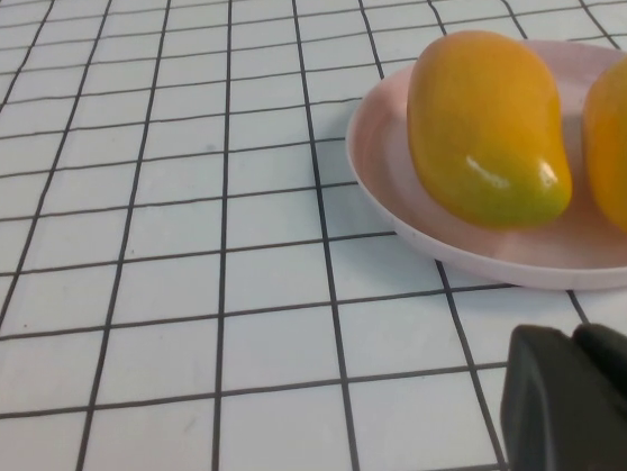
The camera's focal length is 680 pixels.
(1) In this picture, how far from the camera is the surface at (29, 381)? [millimeters] A rough figure will do.
Solution: around 272 mm
(2) Find the depth of the pink plate seen at (394, 189). [millimeters] A rough figure will do. Answer "n/a" if you can't see it.
Solution: around 338 mm
